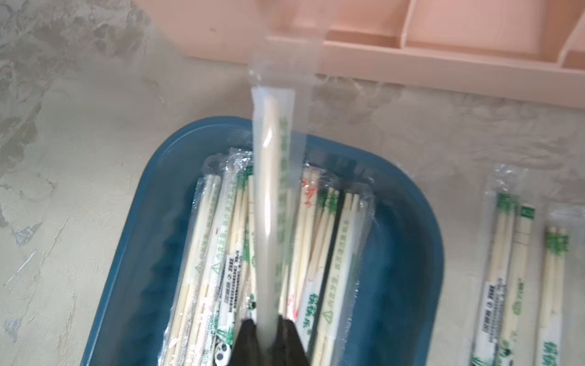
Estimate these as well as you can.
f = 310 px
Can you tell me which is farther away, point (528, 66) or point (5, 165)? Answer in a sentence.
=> Point (5, 165) sits farther back.
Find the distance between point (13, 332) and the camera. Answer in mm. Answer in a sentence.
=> I'd say 244 mm.
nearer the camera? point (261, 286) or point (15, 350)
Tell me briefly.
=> Point (261, 286), I think.
